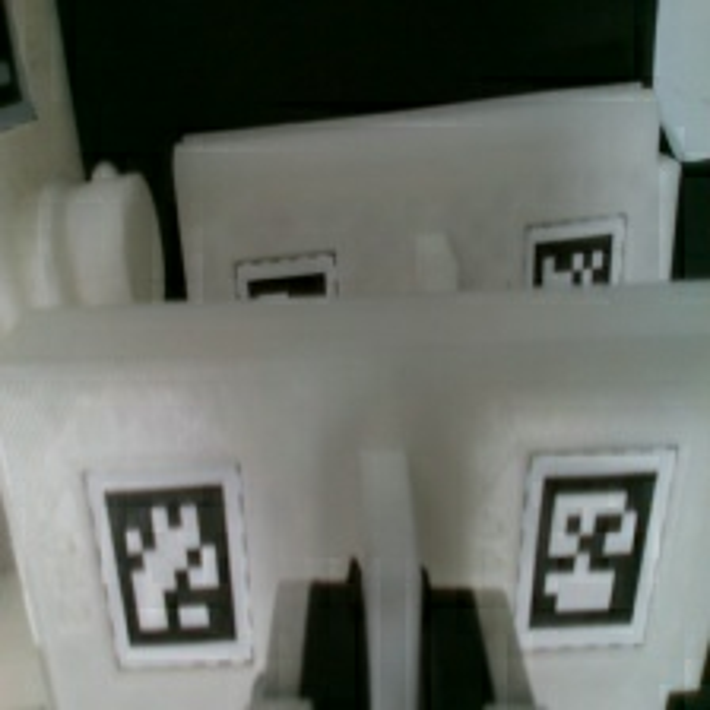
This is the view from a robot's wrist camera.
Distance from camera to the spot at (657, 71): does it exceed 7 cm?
Yes
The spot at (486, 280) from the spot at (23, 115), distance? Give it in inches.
The 3D distance between the spot at (486, 280) and the spot at (23, 115) comes to 4.3 in.
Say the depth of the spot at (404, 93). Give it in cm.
The z-distance from the camera to the spot at (404, 93) is 13.0 cm.
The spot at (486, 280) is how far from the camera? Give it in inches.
The estimated depth of the spot at (486, 280) from the camera is 5.1 in.
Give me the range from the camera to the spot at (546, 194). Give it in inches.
Measured from the camera, the spot at (546, 194) is 4.9 in away.
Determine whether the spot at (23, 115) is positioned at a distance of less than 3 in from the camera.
No
